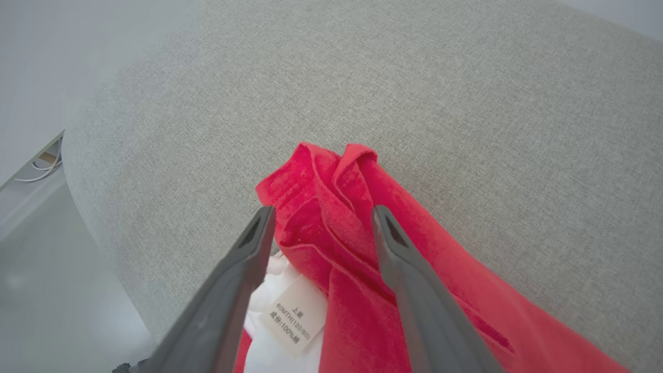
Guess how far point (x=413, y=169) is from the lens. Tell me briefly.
Depth: 16.9 centimetres.
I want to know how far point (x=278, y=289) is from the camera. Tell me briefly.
Looks like 13.1 centimetres.
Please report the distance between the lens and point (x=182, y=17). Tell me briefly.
Roughly 31.1 centimetres.
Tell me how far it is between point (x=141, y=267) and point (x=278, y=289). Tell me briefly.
Around 14.1 centimetres, point to point.
